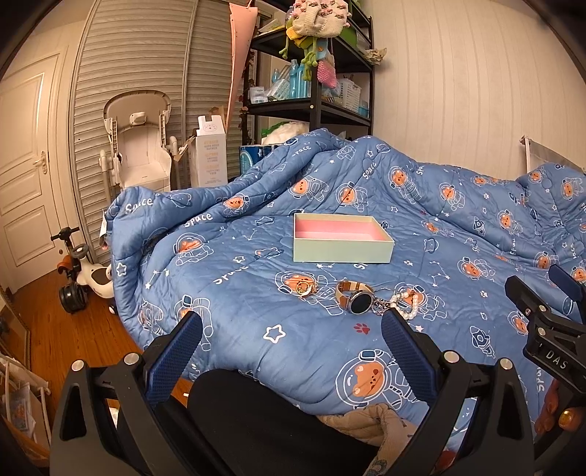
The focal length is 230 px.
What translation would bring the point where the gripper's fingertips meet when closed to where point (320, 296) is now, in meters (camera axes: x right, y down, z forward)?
(0.043, 0.041, 0.206)

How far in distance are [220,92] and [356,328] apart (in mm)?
2016

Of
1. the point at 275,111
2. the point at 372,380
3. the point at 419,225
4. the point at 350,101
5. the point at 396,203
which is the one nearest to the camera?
the point at 372,380

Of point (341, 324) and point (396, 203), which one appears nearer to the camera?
point (341, 324)

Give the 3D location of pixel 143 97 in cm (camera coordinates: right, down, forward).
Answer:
(-96.9, -96.8, 97.7)

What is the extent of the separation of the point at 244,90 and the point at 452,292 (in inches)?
52.00

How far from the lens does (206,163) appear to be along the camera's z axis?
75.1 centimetres

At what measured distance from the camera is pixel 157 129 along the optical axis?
1.154 metres

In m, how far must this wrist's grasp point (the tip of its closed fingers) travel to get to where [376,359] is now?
0.164

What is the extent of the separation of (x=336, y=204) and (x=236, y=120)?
1698 millimetres

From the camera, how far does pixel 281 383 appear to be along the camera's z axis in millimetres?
223

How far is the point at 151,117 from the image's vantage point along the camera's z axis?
3.507 feet

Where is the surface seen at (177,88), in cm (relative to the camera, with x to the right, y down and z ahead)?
(-85.2, -117.5, 119.7)

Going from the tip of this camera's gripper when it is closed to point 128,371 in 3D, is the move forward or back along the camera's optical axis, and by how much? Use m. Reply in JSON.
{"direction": "back", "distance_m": 0.076}

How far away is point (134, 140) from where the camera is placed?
1080 millimetres

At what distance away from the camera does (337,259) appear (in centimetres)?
42.7

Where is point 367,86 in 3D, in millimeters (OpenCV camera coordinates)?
(552, -1187, 1290)

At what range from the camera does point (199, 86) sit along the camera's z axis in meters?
1.342

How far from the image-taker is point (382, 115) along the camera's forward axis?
1344 millimetres

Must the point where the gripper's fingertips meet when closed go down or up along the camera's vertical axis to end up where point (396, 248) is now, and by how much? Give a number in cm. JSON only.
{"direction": "up", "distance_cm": 3.1}

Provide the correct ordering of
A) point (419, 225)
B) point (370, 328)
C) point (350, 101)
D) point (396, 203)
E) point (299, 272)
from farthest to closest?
point (350, 101)
point (396, 203)
point (419, 225)
point (299, 272)
point (370, 328)

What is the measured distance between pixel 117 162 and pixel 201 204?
987mm

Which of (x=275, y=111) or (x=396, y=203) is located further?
(x=275, y=111)

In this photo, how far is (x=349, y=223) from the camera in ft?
1.801

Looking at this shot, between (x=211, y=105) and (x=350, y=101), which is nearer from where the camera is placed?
(x=350, y=101)

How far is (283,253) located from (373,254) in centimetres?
18.0

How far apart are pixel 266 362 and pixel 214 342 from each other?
0.280 feet
